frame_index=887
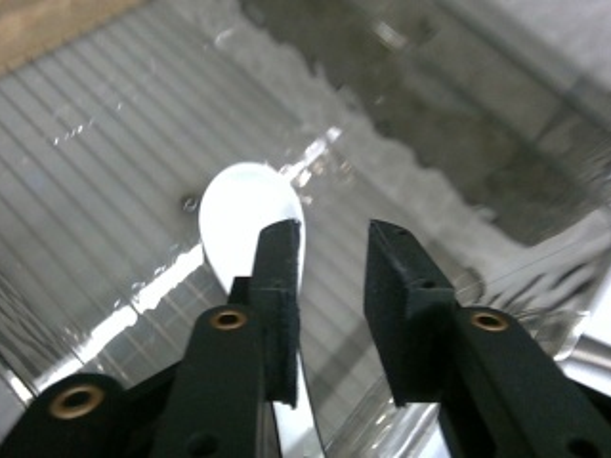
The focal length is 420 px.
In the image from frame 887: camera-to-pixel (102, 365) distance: 16.1 cm
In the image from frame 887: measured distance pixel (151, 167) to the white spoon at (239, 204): 5.2 cm
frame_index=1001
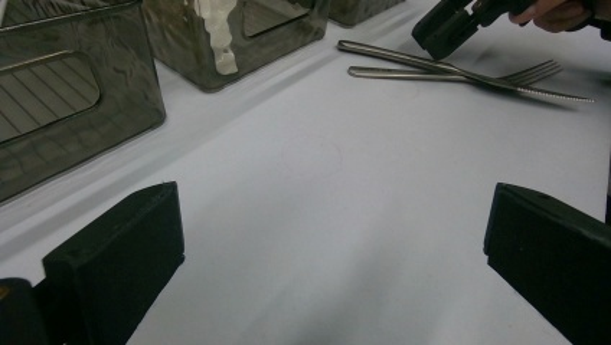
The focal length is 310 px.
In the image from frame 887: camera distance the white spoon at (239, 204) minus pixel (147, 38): -4.6 cm
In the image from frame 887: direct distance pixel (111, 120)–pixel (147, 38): 5.5 cm
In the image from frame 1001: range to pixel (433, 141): 23.3 cm
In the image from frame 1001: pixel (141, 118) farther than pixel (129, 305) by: 12.6 cm
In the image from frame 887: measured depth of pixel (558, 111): 15.8 cm
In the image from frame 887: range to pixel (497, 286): 20.5 cm
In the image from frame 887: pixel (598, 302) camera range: 21.6 cm
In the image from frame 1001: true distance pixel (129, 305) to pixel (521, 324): 17.5 cm
